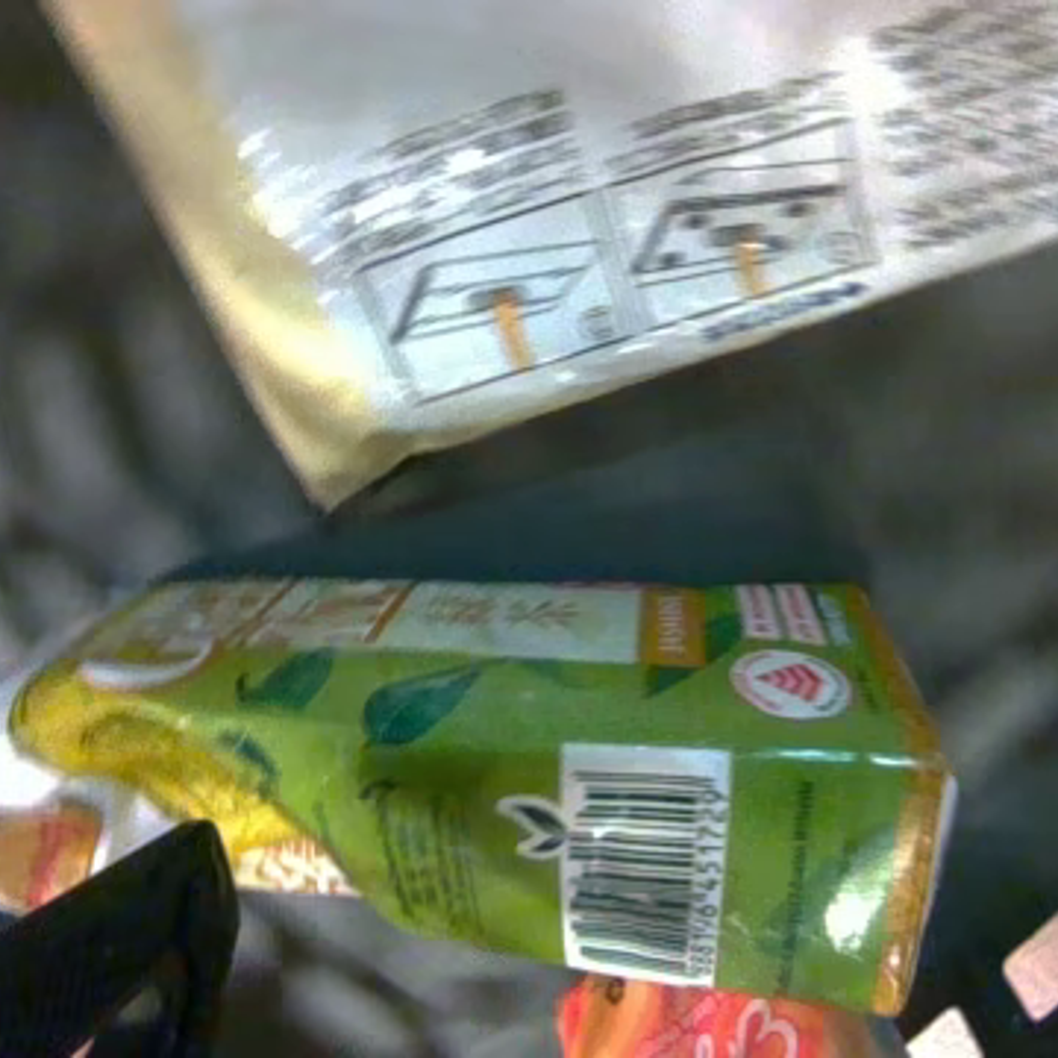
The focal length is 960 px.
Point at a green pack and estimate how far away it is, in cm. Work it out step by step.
Position in the image: (609, 774)
Opposite edges: (37, 681), (944, 810)
Apparent size = √((944 - 37)² + (810 - 681)²) = 916 px
Real size ≈ 10.9 cm
Distance = focal length × real size / apparent size = 960 × 10.9 / 916 = 11.4 cm
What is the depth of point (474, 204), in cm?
11.3
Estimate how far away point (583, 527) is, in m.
0.16
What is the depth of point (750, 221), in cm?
11.9
